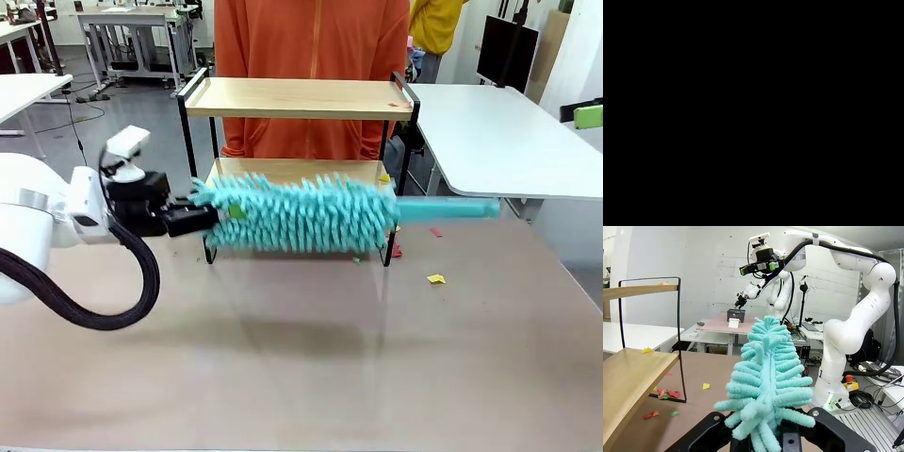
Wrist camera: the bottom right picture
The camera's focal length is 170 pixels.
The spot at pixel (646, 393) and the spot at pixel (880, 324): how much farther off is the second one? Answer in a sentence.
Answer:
The front-to-back separation from the spot at pixel (646, 393) back to the spot at pixel (880, 324) is 2603 mm.
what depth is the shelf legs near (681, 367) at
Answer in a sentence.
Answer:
By my estimate, the shelf legs near (681, 367) are 436 mm from the camera.
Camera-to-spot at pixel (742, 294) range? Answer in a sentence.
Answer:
Along the camera's viewing axis, the spot at pixel (742, 294) is 1804 mm out.
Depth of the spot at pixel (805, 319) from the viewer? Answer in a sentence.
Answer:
The z-distance from the camera to the spot at pixel (805, 319) is 2484 mm.
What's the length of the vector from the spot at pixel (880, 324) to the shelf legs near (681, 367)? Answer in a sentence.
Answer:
The shelf legs near (681, 367) lie at a distance from the spot at pixel (880, 324) of about 3764 mm.
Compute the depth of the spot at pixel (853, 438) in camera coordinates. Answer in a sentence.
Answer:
Looking through the camera, the spot at pixel (853, 438) is about 69 mm away.
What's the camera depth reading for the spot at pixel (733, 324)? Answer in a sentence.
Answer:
The distance from the camera to the spot at pixel (733, 324) is 1824 mm.
